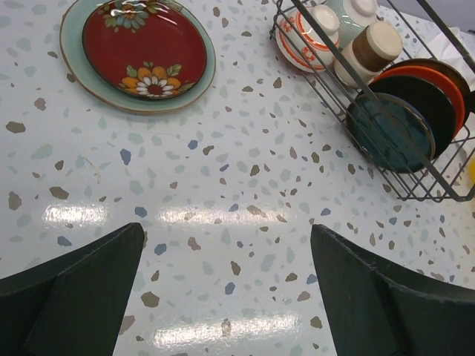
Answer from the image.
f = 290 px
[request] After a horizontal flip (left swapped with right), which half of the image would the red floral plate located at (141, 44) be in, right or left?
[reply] Right.
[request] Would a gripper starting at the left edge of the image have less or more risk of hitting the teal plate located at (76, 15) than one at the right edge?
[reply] More.
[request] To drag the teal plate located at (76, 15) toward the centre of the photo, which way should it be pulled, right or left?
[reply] Right.
